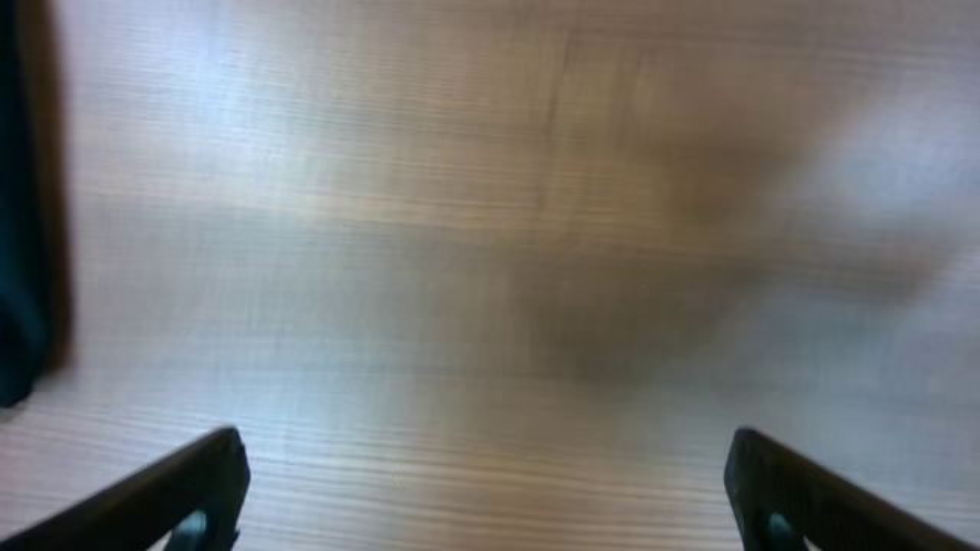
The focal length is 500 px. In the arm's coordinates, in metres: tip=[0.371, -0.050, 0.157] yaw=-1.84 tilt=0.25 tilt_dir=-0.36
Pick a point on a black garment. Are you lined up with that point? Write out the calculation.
Black garment: pixel (25, 280)
Going straight down, the gripper lands at: (483, 274)
Offset right in the picture ≈ -0.225 m
Offset up in the picture ≈ -0.002 m
Picture right, in the arm's axes = (cos(yaw), sin(yaw)) = (cos(-1.84), sin(-1.84)) = (-0.266, -0.964)
Picture up, in the arm's axes = (-sin(yaw), cos(yaw)) = (0.964, -0.266)
Move = offset right · picture right + offset up · picture up = -0.225 · (-0.266, -0.964) + (-0.002) · (0.964, -0.266) = (0.058, 0.217) m
Goal = tip + move = (0.371, -0.050) + (0.058, 0.217) = (0.429, 0.167) m
Length of the move = √(0.058² + 0.217²) = 0.225 m
Lined up (within 0.02 m)? 0.225 ≥ 0.02, so no
